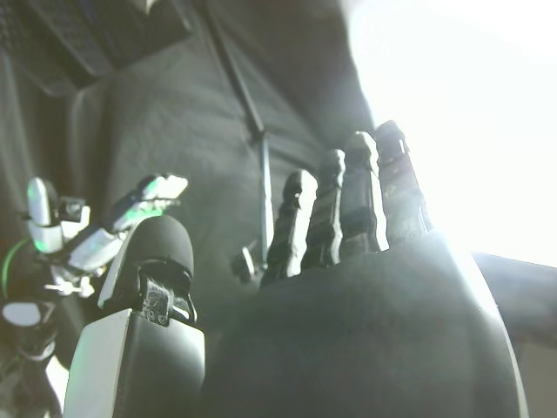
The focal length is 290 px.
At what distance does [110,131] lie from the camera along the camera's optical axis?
66.8cm

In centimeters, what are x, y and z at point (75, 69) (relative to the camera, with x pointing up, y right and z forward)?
(27.1, -39.3, 49.6)

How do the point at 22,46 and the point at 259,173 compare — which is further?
the point at 259,173

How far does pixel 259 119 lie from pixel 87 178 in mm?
487

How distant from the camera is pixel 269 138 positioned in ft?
3.03

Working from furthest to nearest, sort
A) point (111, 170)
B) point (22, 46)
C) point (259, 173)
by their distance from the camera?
point (259, 173) → point (111, 170) → point (22, 46)

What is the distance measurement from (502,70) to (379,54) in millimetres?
284

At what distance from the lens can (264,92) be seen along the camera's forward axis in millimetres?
881

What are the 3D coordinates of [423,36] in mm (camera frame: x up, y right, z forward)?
(429, 289, 655)

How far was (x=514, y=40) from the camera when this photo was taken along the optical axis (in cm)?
56.6

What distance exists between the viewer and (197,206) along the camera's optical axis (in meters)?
0.84

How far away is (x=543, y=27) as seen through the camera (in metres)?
0.53

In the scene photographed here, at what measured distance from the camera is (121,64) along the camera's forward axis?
518mm

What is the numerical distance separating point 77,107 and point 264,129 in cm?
47.4

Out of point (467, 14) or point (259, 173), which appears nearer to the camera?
point (467, 14)

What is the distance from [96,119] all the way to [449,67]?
32.37 inches

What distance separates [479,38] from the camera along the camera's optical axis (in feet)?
1.96

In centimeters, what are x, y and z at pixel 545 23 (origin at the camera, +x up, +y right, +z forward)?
(37.8, 46.8, 52.3)

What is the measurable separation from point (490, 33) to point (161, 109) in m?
0.77

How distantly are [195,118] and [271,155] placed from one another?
0.27 m

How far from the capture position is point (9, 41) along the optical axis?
441 millimetres

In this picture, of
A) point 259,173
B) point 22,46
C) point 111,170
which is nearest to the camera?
point 22,46
